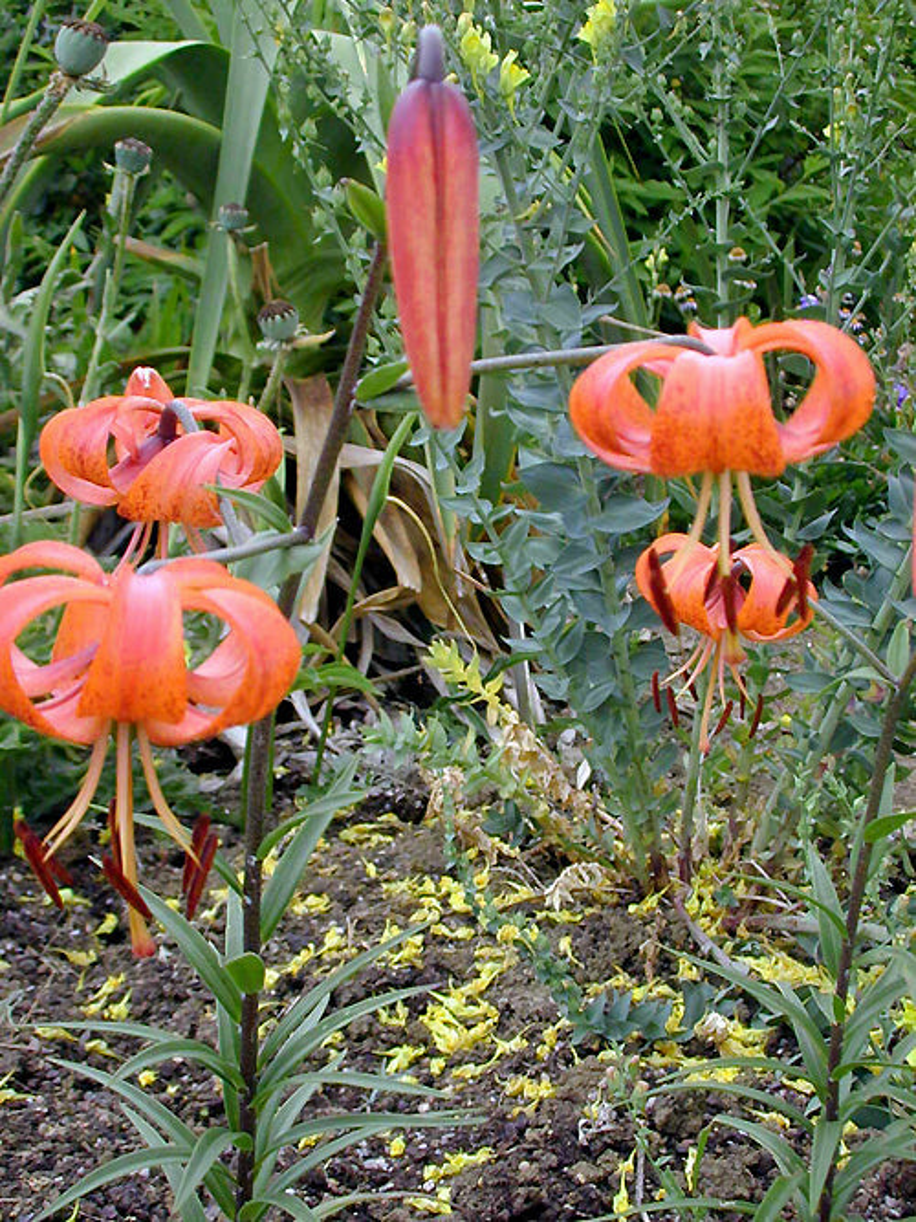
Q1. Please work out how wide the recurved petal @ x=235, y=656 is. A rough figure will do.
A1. 2 cm

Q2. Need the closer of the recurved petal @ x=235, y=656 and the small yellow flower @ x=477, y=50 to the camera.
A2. the recurved petal

